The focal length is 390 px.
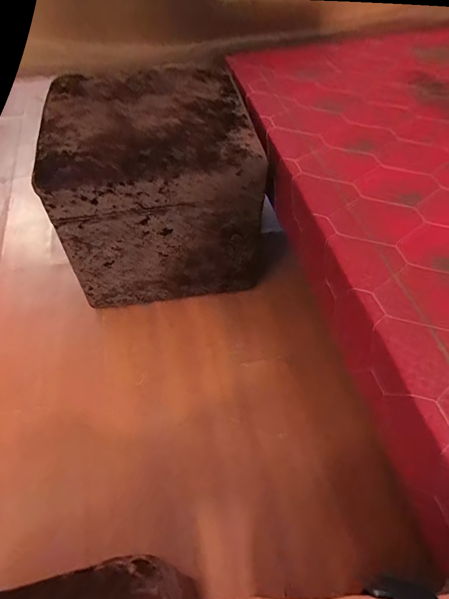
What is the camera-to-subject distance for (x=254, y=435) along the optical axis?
0.803m

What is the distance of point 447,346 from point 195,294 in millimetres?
581

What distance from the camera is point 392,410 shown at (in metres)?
0.479

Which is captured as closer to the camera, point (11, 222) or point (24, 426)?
point (24, 426)

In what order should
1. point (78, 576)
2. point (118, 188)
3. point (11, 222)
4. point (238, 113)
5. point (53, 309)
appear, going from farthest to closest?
1. point (11, 222)
2. point (53, 309)
3. point (238, 113)
4. point (118, 188)
5. point (78, 576)

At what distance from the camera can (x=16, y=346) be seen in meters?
0.908

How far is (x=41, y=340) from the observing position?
3.013 feet

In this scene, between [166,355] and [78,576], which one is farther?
[166,355]

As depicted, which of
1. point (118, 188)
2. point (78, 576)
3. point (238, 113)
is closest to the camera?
point (78, 576)

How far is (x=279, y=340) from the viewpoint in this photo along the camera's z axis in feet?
3.204

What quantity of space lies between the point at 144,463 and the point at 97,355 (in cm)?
26.0

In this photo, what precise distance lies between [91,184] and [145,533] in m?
0.640

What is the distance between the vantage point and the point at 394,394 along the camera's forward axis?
18.19 inches

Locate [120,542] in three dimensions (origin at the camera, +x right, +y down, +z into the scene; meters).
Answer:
(-0.190, 0.444, 0.714)

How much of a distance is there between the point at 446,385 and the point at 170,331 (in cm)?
57.0

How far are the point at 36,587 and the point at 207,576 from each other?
473mm

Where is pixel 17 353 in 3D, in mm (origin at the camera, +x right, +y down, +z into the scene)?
(-477, 125, 901)

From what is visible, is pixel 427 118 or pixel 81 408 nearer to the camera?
pixel 427 118

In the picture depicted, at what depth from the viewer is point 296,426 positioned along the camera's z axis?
806mm

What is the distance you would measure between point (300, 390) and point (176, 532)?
1.192 ft

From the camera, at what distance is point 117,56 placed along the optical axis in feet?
3.111

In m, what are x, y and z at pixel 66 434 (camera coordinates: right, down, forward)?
(-0.330, 0.282, 0.815)

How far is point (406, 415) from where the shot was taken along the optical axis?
448 mm
